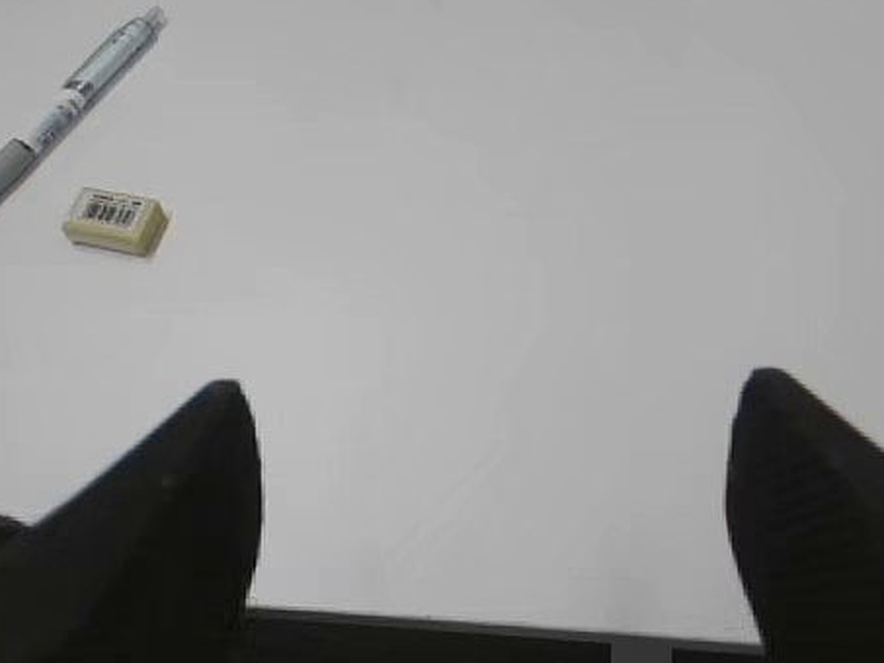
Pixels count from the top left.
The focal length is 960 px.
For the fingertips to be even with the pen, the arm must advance 30cm.
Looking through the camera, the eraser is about 38cm away.
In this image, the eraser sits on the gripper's left.
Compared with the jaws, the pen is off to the left.
